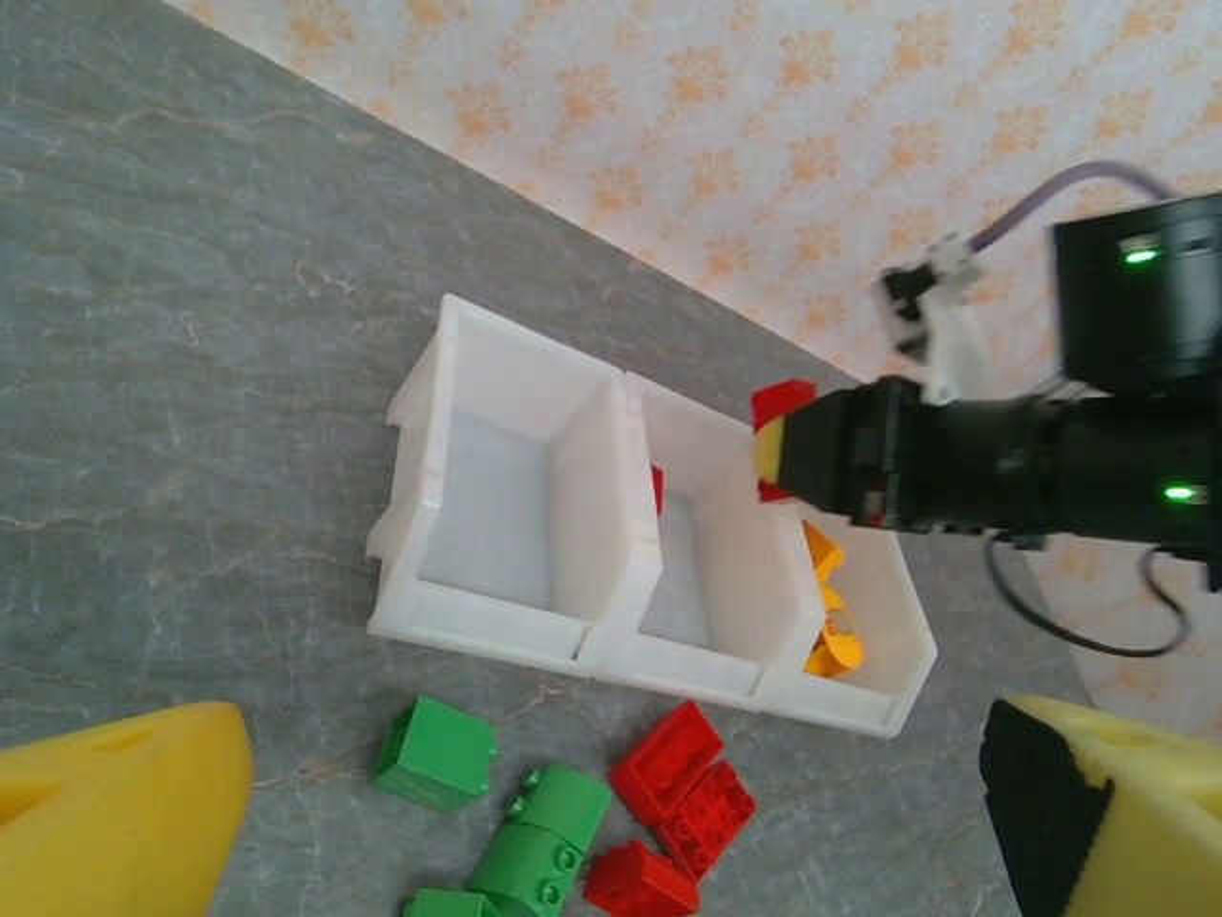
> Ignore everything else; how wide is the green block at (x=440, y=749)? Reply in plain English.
roughly 4.6 centimeters
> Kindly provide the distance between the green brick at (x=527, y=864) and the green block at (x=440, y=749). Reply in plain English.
It's about 6.2 centimeters.
